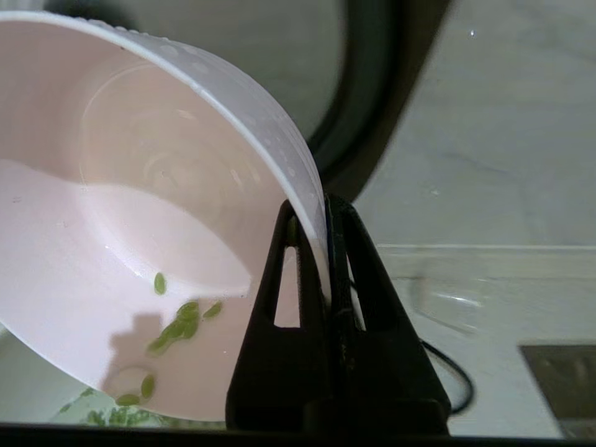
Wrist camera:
please estimate depth for the point at (0, 202)
Answer in cm. A rough figure will do.
16
Depth check: is the point at (46, 245) in front of the point at (139, 277) from the camera's point of view? Write 1 for yes and 0 for no.
1
What's the depth to the point at (85, 221) in cm? A rough figure will do.
19
Distance of the point at (38, 267) from the lens in cm? A rough figure will do.
17
Please verify whether the lens is less than 9.7 centimetres from the point at (81, 307). Write 1 for yes and 0 for no.
0
Tell me if the point at (191, 244) is nearer to the camera than 30 centimetres. Write 1 for yes and 0 for no.
1
